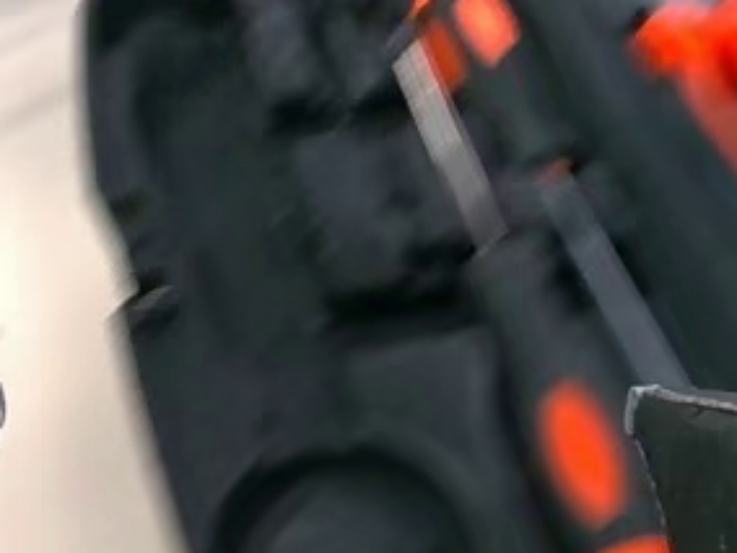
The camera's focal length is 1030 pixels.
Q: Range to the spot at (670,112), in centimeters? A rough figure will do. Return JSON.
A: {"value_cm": 30}
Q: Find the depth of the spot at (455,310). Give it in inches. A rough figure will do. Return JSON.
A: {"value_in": 10}
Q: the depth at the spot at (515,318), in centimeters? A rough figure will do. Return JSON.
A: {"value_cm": 26}
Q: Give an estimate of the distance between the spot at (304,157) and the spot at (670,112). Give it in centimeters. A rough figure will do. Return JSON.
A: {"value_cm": 10}
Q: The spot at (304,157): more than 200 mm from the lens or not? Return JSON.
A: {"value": true}
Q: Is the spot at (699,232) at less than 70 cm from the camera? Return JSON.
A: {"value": true}
